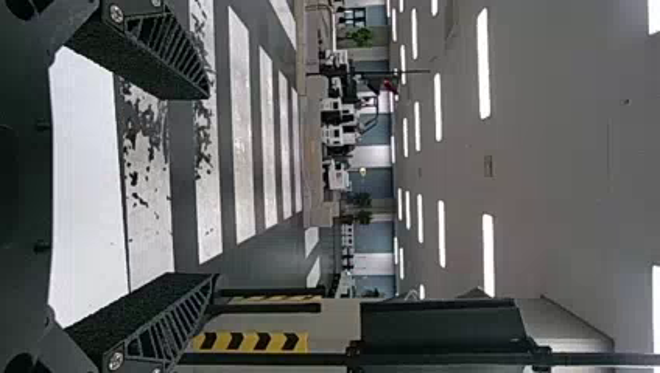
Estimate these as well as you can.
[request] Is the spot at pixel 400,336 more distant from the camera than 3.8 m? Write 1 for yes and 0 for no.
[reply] 0
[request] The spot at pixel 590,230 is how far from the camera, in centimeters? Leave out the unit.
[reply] 221.4
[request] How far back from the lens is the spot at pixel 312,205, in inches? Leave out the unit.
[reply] 267.5
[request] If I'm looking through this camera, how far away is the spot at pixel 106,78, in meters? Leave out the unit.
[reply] 0.601
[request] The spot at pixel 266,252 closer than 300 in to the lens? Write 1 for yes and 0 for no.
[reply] 1
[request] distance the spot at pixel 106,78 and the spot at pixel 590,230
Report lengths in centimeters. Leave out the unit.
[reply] 269.2
